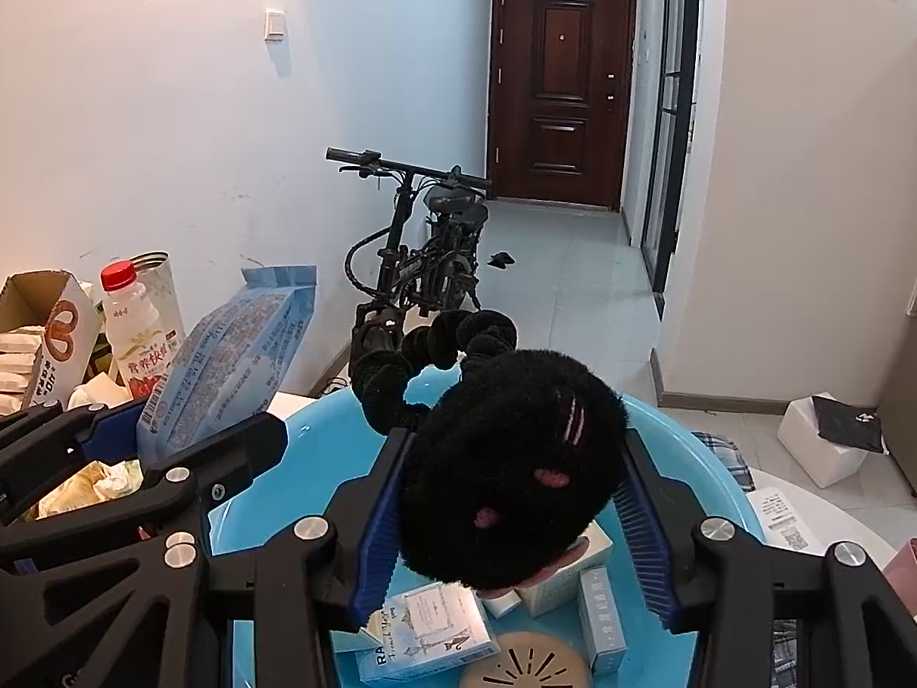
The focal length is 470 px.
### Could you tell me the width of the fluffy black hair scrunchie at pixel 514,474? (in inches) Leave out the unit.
2.0

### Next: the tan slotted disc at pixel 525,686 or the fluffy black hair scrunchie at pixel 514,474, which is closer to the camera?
fluffy black hair scrunchie

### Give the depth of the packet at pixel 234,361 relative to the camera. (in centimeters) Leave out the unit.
12.6

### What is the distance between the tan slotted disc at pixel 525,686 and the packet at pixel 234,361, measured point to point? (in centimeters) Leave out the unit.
24.4

